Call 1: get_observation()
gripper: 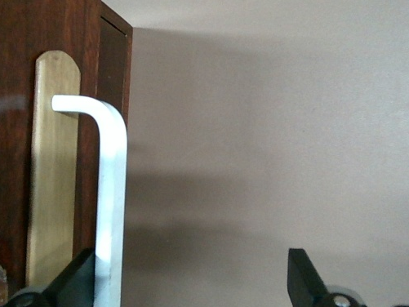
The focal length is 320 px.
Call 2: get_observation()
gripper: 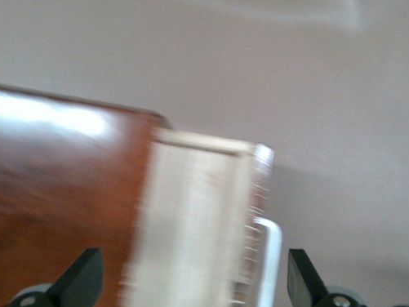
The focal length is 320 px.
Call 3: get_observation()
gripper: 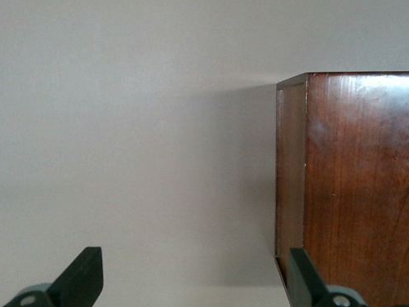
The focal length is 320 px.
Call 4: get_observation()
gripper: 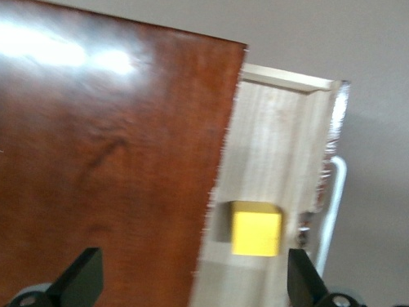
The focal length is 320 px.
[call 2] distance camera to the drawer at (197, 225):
14.9 inches
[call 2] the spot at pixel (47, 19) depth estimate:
20.3 inches
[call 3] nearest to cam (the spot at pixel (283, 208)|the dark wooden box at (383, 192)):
the dark wooden box at (383, 192)
